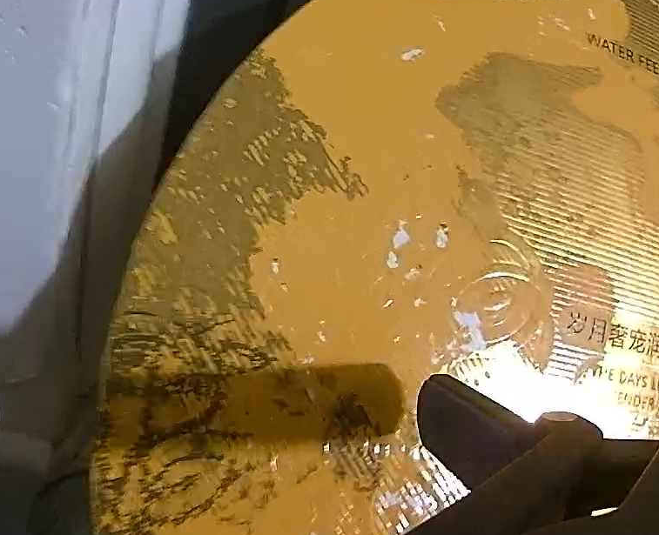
<question>How far is pixel (432, 150) from me, looking through this camera?</question>
<answer>It's 167 millimetres away.</answer>
<question>Report the point-to-point distance between pixel (432, 150) and pixel (369, 263).</question>
<answer>Straight line: 35 millimetres.</answer>
<question>Judging from the image, how far is pixel (328, 480) from pixel (552, 71)?</question>
<answer>Roughly 130 millimetres in a straight line.</answer>
<question>At what distance from the camera does pixel (328, 480) appear?</question>
<answer>The depth is 152 millimetres.</answer>
<question>Does pixel (47, 241) lie beyond 400 millimetres of the camera? (yes/no)</question>
<answer>No.</answer>
<question>How far away from the viewer does pixel (552, 71) sit?</question>
<answer>About 179 millimetres from the camera.</answer>
<question>Find the depth of pixel (313, 320).</question>
<answer>It's 156 millimetres away.</answer>
